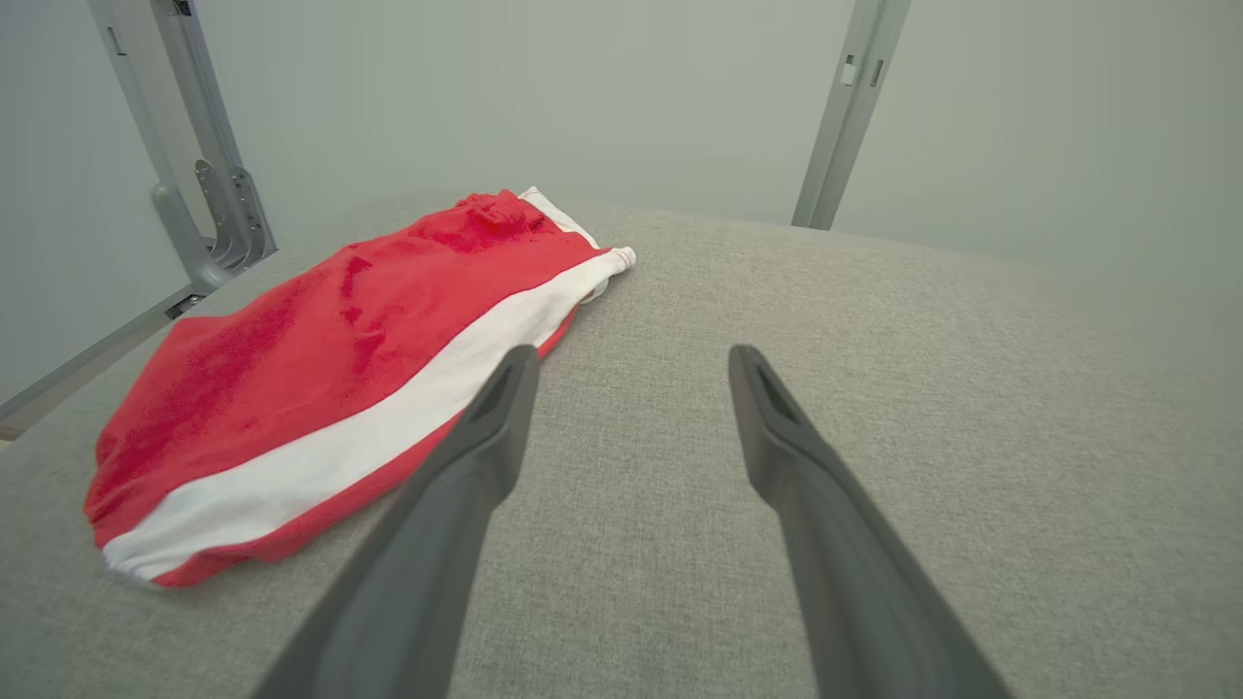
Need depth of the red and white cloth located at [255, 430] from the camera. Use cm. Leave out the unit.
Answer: 18.2
